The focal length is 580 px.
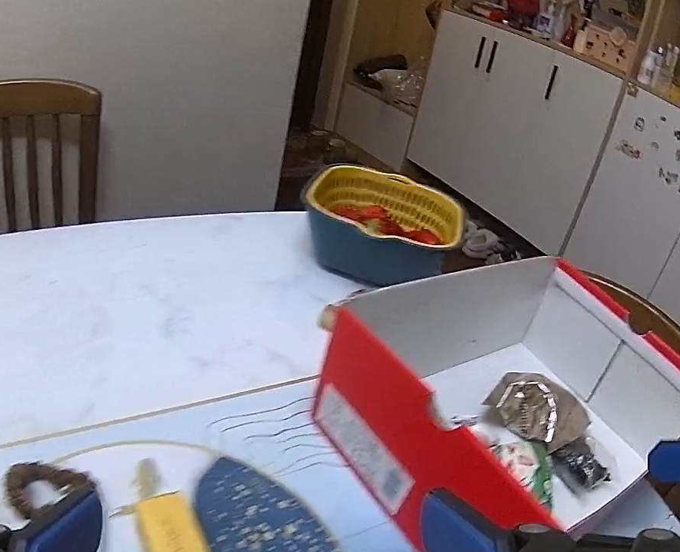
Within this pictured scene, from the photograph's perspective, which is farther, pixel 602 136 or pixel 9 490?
pixel 602 136

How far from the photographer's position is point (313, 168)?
2.998 m

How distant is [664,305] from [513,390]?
173.9 centimetres

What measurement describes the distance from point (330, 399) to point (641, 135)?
1.921 metres

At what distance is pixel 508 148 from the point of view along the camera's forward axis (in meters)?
2.383

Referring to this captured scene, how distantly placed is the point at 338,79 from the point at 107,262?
9.547ft

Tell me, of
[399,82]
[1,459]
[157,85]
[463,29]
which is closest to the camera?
[1,459]

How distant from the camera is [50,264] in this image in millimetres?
539

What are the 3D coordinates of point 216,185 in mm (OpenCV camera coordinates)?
(-318, -242, 1479)

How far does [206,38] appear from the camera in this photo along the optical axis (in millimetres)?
1252

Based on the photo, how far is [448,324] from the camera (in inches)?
19.46

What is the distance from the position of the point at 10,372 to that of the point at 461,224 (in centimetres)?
48.4

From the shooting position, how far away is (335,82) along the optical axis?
3252 mm

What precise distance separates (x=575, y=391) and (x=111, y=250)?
51.3 cm

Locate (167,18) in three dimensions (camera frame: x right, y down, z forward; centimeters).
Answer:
(-36.6, -59.7, 117.2)

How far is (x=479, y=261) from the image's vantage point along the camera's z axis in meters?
2.472

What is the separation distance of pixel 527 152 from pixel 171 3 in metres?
1.623

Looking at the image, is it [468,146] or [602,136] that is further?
[468,146]

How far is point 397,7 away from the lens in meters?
3.097

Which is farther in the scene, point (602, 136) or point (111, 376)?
point (602, 136)

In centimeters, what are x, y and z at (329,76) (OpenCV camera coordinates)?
(-3.6, -117.9, 325.7)

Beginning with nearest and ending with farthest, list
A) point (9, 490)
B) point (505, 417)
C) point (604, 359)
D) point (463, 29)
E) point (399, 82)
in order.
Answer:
point (9, 490), point (505, 417), point (604, 359), point (463, 29), point (399, 82)

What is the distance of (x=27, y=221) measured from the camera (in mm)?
1162
